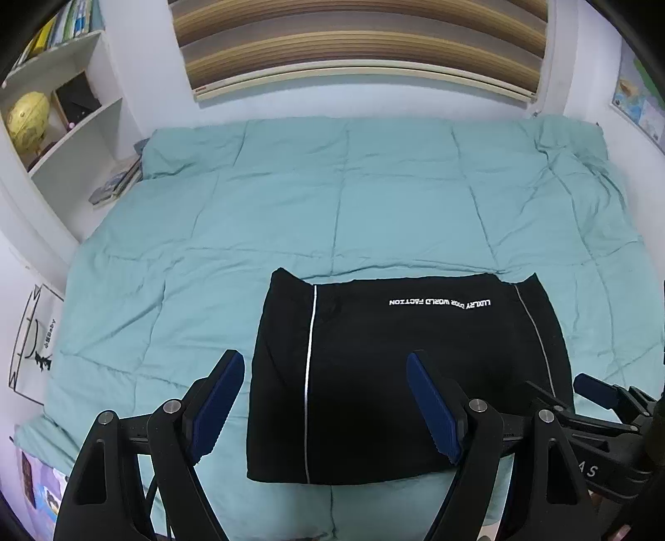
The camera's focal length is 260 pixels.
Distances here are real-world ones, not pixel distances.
How long would a straight line from the spot at [315, 373] to the spot at [437, 88] be?
37.5 inches.
How long would a straight line from the spot at [137, 196] to the spot at [142, 249] be?
10.0 inches.
How long would a straight line from the spot at [302, 147] to the spot at [305, 139] be?
1.3 inches.
Tell me the distance from the camera to the spot at [137, 196].
24.3 inches.
From this vantage point, how far off is the spot at [142, 249]?
20.5 inches.
